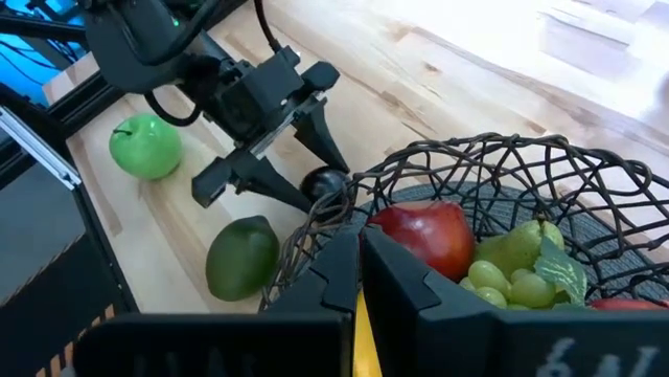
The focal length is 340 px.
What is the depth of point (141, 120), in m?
0.426
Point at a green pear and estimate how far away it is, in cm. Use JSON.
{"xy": [512, 249], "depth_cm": 20.3}
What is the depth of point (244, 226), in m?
0.334
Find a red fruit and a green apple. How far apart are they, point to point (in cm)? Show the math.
Red fruit: at (425, 225), depth ≈ 22.3 cm
Green apple: at (144, 141), depth ≈ 41.8 cm
Offset across the image ≈ 30.4 cm
Depth offset = 41.8 - 22.3 = 19.5 cm
Distance = √(offset across the image² + depth offset²) = √(30.4² + 19.5²) = 36.1 cm
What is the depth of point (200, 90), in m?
0.279
